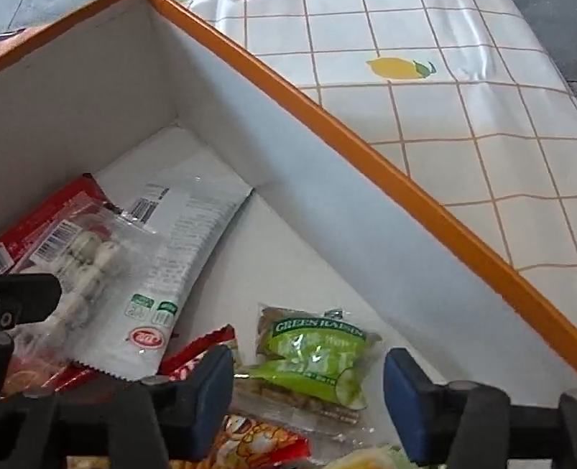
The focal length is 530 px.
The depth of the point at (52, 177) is 301 millimeters.
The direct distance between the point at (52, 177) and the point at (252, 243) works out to 128 millimeters.
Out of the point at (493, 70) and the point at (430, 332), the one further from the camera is the point at (493, 70).
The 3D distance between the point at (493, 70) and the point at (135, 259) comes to 292 millimeters.
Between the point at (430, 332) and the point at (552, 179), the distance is 158 millimeters.
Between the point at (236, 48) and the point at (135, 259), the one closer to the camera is the point at (236, 48).
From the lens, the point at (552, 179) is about 320 millimeters away.
